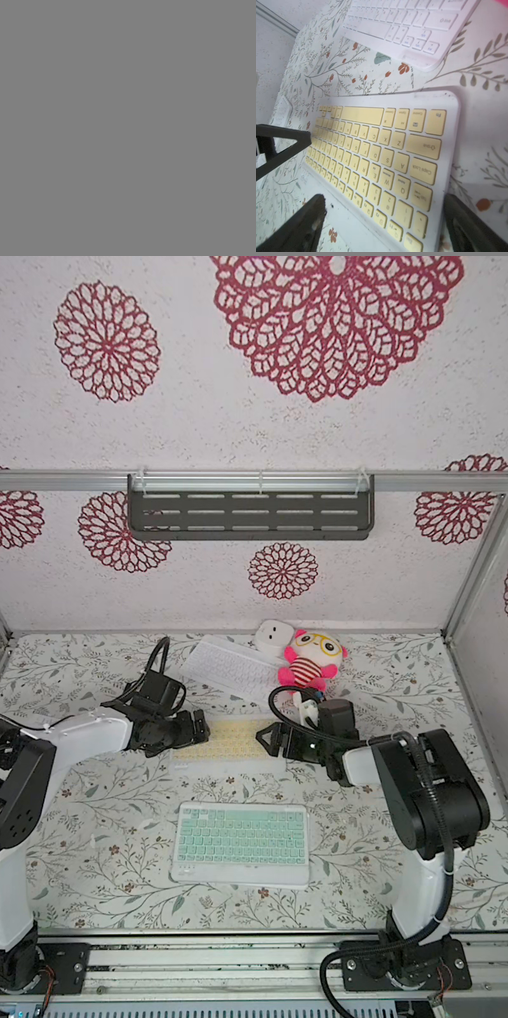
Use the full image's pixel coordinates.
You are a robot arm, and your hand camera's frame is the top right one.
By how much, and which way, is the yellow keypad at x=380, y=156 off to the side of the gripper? left by 0.4 centimeters
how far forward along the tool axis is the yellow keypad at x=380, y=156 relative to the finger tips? 5.1 centimeters
